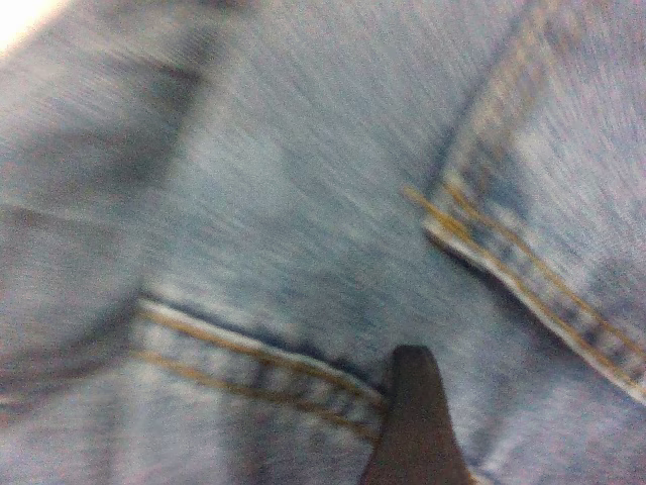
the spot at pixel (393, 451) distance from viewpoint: 8.9 centimeters
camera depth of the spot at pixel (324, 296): 12.4 centimeters
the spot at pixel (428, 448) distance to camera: 8.9 centimeters
